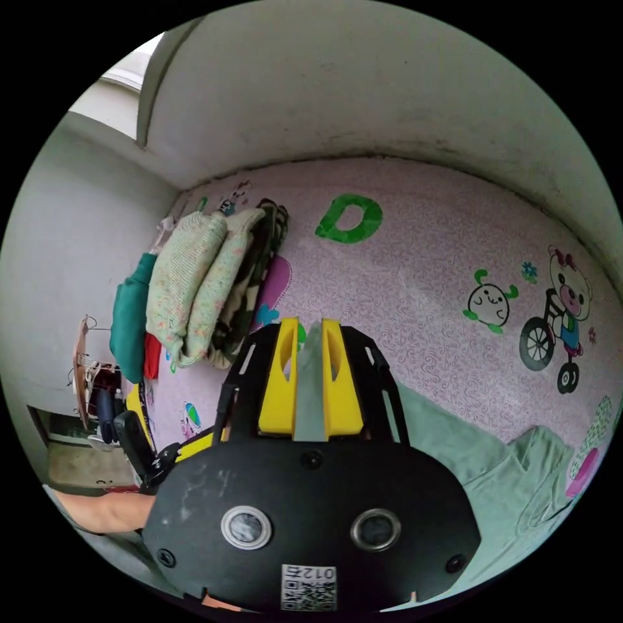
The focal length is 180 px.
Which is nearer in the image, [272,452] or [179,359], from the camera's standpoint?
[272,452]

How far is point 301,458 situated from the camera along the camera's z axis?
4.4 cm

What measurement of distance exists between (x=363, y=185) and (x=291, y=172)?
8.37 inches

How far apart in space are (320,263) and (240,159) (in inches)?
22.72

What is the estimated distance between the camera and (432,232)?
0.205 m

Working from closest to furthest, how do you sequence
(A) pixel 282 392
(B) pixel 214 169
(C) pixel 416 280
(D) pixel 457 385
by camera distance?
(A) pixel 282 392
(D) pixel 457 385
(C) pixel 416 280
(B) pixel 214 169

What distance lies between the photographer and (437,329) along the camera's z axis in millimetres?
186

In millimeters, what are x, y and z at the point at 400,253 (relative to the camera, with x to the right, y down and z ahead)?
(120, -88, 223)

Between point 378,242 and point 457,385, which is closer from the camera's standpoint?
point 457,385

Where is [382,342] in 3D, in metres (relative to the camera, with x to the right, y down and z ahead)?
(0.086, 0.030, 0.213)

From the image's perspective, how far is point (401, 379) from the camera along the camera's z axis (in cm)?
19.3

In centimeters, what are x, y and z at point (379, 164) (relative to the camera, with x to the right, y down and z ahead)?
(12.9, -29.3, 26.2)

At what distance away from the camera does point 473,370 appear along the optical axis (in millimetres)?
156

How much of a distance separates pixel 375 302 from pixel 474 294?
130 millimetres

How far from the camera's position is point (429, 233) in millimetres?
207

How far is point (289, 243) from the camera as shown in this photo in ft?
1.044

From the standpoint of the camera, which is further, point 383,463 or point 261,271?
point 261,271

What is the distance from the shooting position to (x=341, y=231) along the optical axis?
274 millimetres

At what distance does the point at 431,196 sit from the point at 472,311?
0.184m

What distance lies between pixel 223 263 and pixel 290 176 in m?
0.303

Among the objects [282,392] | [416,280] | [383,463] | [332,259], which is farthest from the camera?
[332,259]

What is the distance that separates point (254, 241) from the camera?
0.288m

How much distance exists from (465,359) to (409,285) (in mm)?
114
